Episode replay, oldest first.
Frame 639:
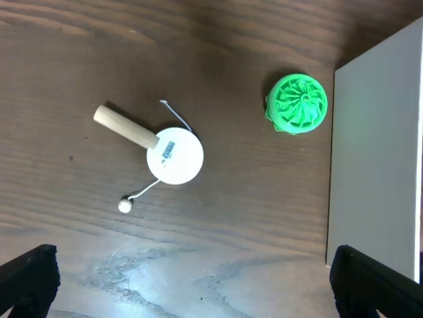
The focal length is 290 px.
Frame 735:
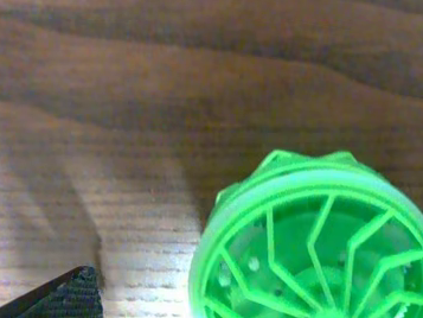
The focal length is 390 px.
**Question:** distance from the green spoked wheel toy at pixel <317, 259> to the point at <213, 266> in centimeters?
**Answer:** 2.2 cm

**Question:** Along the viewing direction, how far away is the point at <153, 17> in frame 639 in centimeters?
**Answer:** 26.6 cm

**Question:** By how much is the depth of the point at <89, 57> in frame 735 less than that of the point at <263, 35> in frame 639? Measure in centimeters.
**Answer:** 18.9 cm

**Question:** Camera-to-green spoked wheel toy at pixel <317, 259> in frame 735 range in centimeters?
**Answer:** 7.7 cm

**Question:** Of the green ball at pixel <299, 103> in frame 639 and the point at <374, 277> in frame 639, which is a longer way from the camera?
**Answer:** the green ball at pixel <299, 103> in frame 639

